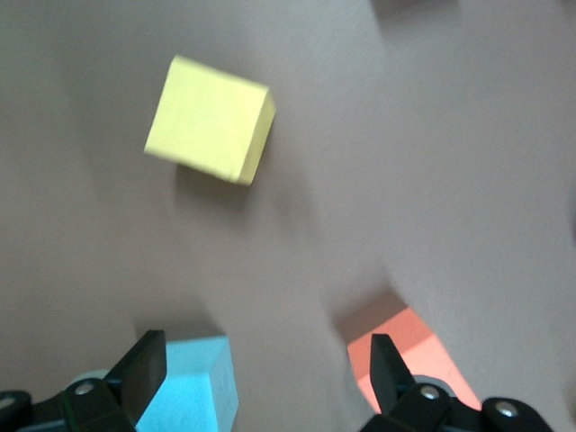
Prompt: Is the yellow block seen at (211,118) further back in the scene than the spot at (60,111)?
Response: no

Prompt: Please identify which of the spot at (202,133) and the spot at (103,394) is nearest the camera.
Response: the spot at (103,394)

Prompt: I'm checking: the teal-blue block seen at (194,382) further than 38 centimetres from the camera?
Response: no

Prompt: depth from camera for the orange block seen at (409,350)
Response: 22.0 centimetres

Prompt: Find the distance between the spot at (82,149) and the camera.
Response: 27.9 centimetres

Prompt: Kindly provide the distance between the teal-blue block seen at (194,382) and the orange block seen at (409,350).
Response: 13.7 centimetres

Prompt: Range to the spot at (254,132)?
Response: 22.0 centimetres

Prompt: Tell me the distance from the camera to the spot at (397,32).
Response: 26.4 centimetres

